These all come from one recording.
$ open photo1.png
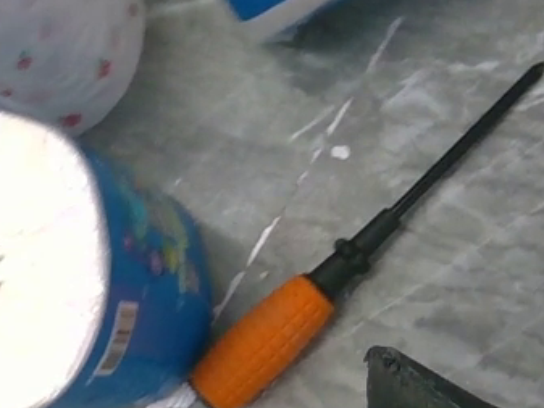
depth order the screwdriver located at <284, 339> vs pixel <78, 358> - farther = screwdriver located at <284, 339>
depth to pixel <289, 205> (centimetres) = 30.5
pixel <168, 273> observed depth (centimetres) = 25.6
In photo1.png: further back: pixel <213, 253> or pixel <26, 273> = pixel <213, 253>
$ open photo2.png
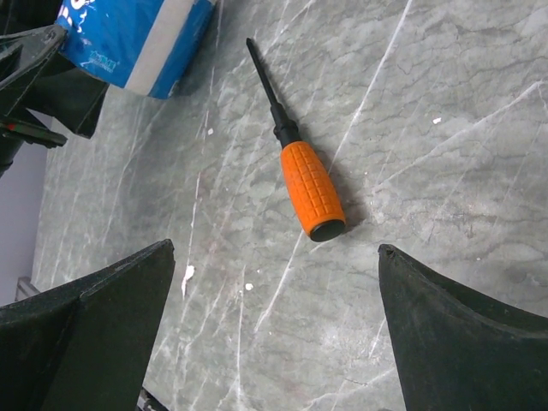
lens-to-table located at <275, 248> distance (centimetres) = 26.4
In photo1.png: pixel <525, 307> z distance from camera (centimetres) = 27.5
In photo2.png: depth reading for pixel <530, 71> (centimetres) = 16.2
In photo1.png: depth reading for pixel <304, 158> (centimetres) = 30.8
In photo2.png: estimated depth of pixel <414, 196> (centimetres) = 19.5
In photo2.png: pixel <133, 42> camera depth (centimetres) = 29.6
